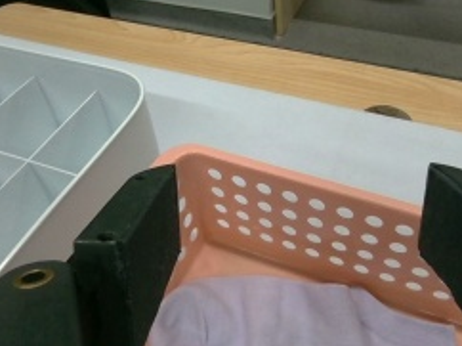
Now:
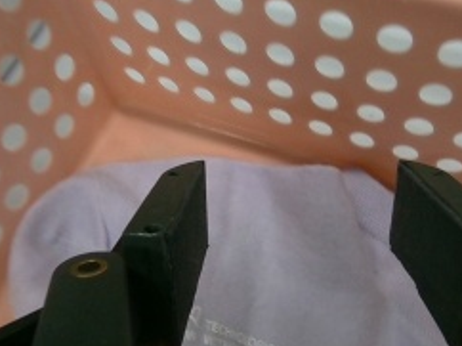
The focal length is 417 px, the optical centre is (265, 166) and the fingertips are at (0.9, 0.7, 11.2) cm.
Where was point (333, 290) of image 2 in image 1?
out of view
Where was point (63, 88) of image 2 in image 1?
[185, 232]
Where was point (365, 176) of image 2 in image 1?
[364, 291]
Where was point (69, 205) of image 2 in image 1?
[182, 303]
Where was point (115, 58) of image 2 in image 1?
[214, 214]
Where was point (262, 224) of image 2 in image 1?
[301, 319]
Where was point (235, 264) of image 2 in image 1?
[285, 344]
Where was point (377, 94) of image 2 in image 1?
[368, 245]
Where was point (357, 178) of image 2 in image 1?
[359, 292]
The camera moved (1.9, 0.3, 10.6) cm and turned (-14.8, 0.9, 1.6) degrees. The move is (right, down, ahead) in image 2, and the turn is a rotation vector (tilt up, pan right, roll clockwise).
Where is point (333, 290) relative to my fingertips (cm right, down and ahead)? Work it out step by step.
Same point in image 1: out of view, so can't triangulate
Depth by eye ≈ 13.5 cm
Right of the camera = (x − centre x) × depth / focal length = (333 − 265) × 13.5 / 417 = 2.2 cm
Down from the camera = (y − centre y) × depth / focal length = (290 − 166) × 13.5 / 417 = 4.0 cm
Offset = (right, down, depth) − fingertips = (2.2, 4.0, 13.5) − (0.9, 0.7, 11.2) = (1.3, 3.3, 2.3) cm
Would closing now pinch that exact spot? no
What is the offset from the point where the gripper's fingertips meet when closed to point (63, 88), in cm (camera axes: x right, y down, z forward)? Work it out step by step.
Same point in image 1: (185, 232)
Lens distortion: small
Without the rotation = (185, 232) rotated by (14.8, -0.9, -1.6) degrees = (179, 126)
Disparity in x = 179 − 63 = 116 px
Pixels from centre = 179 − 265 = -86 px
Depth = (focal length × move right − pixels from centre × move ahead) / disparity = (417 × 1.9 − (-86) × 10.6) / 116 = (792.3 − (-911.6)) / 116 = 1703.9 / 116 = 14.7 cm
Right of the camera = (x − centre x) × depth / focal length = (63 − 265) × 14.7 / 417 = -7.1 cm
Down from the camera = (y − centre y) × depth / focal length = (88 − 166) × 14.7 / 417 = -2.7 cm
Offset = (right, down, depth) − fingertips = (-7.1, -2.7, 14.7) − (0.9, 0.7, 11.2) = (-8.0, -3.4, 3.5) cm
Would closing now pinch that exact spot? no
